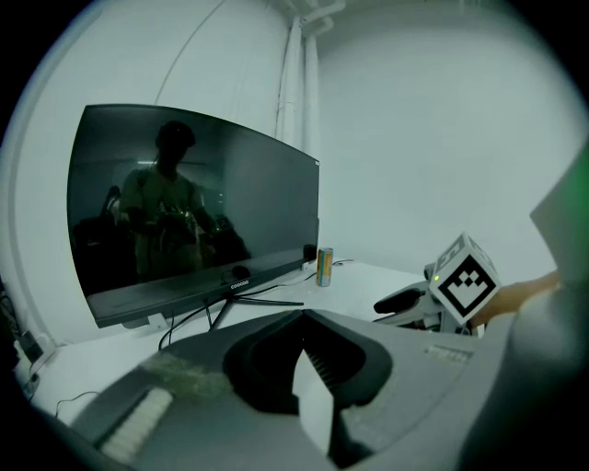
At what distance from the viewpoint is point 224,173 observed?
23.8 cm

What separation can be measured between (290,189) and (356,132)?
2.373ft

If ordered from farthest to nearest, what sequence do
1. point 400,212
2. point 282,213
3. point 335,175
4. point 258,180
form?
point 335,175
point 400,212
point 282,213
point 258,180

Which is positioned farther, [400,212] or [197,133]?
[400,212]

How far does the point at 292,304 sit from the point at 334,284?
208 millimetres

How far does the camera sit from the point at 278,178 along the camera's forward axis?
0.340 metres

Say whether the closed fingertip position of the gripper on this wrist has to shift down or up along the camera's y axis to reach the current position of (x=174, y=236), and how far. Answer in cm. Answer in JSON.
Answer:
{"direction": "up", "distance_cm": 5.5}

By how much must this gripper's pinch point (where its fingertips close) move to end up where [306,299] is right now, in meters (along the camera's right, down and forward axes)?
(0.023, 0.145, 0.314)

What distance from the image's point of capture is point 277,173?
33.5cm

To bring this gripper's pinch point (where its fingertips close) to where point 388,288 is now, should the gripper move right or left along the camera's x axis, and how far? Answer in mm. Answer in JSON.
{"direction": "right", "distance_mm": 356}

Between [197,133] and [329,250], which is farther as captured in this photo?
[329,250]

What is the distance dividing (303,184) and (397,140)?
2.238ft

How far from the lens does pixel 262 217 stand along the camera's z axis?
0.325 m

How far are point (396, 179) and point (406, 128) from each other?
323 mm

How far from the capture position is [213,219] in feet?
0.787

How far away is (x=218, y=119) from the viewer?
20.1cm

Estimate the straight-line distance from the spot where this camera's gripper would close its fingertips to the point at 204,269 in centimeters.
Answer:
22.7

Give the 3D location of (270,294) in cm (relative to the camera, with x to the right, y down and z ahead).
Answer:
(-9.0, 19.0, 43.8)

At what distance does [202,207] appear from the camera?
0.724ft

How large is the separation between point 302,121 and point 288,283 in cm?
90.0

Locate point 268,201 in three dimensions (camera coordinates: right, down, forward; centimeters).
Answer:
(-7.1, -9.0, 32.9)

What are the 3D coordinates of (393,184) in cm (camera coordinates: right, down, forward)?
(52.4, -29.3, 64.2)

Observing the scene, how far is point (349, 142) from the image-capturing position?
74.1cm

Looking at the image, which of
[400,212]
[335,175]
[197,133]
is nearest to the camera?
[197,133]

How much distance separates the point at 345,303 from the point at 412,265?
1.719 feet

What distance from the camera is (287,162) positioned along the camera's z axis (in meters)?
0.353

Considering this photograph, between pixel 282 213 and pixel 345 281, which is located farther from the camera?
pixel 345 281
